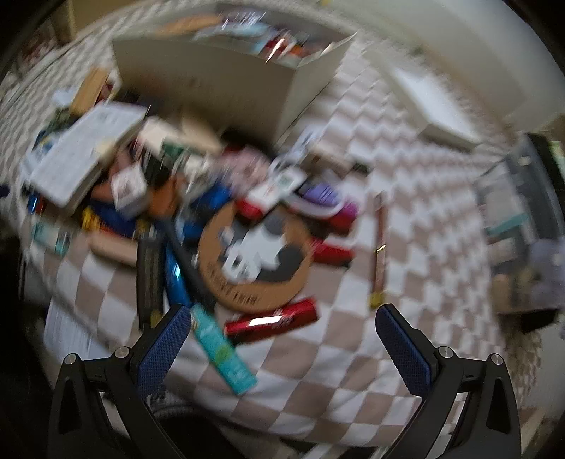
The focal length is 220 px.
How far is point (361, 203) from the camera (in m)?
0.25
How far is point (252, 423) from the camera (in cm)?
14.3
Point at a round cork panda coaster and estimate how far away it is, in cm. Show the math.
Position in the image: (254, 268)
Edges: (198, 254), (310, 264)
Size in pixels = sqrt((310 - 198)**2 + (264 - 254)**2) = 112 px
Actual size ~ 9.5 cm
Distance from the camera = focal length * actual size / size in pixels = 220 * 9.5 / 112 = 18.7 cm
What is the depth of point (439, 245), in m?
0.26
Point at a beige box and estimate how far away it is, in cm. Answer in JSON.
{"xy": [242, 91], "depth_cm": 17.2}
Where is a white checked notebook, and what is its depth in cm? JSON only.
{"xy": [118, 120], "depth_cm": 17.7}
